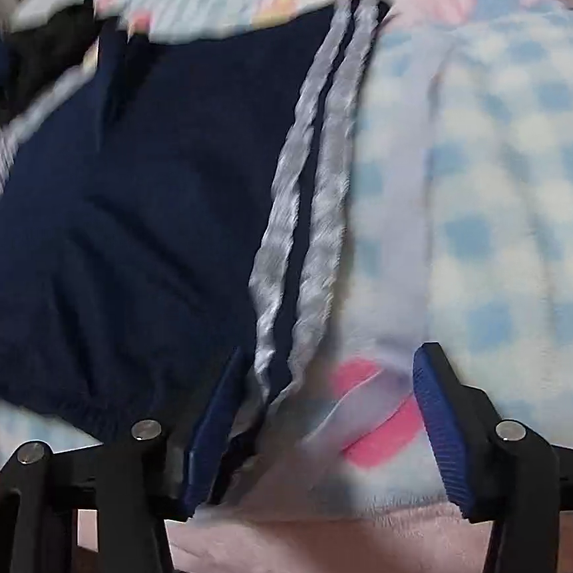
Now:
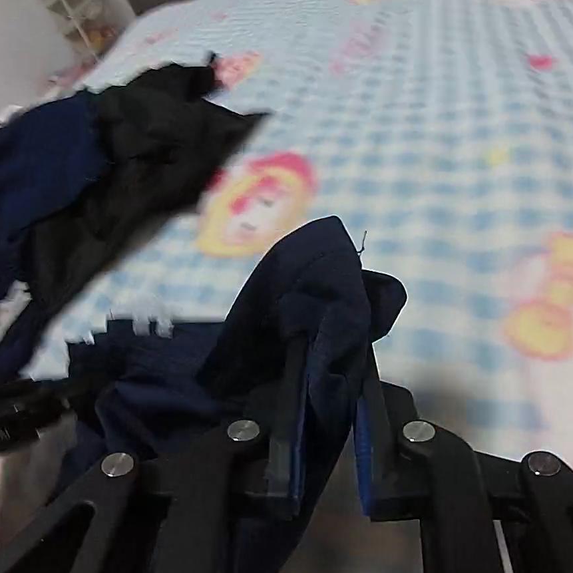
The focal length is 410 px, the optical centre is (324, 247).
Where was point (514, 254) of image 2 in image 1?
[260, 2]
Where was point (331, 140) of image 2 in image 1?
[162, 4]
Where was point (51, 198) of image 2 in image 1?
out of view
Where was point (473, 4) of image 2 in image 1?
out of view
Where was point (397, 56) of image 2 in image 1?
out of view
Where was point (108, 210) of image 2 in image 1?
[18, 90]
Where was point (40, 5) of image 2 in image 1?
out of view
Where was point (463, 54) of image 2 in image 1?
out of view
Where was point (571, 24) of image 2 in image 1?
out of view
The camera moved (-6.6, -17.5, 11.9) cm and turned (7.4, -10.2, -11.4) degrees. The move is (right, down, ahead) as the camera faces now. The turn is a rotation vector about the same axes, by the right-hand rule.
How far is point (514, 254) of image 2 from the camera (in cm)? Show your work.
Match in image 1: (260, 2)
Lens distortion: too large to triangulate
Depth by eye ≈ 21.0 cm
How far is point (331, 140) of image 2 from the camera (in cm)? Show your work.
Match in image 1: (162, 4)
Lens distortion: too large to triangulate
Depth by eye ≈ 34.7 cm
